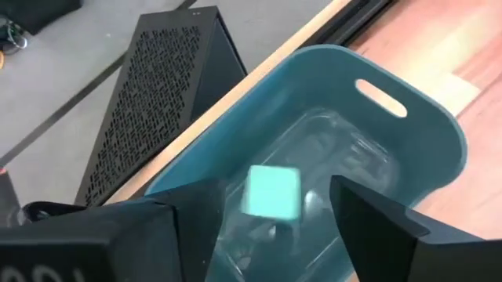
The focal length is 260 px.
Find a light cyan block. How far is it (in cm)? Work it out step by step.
Position in the image: (272, 192)
Edge pixels: (244, 190), (300, 195)
Size in the image = sqrt((300 - 244)**2 + (195 - 190)**2) = 56 px
Physical size ~ 3.3 cm
Depth = focal length * physical size / size in the image = 260 * 3.3 / 56 = 15.3 cm
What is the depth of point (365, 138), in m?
0.170
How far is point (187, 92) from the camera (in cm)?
59.3
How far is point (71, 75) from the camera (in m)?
1.651
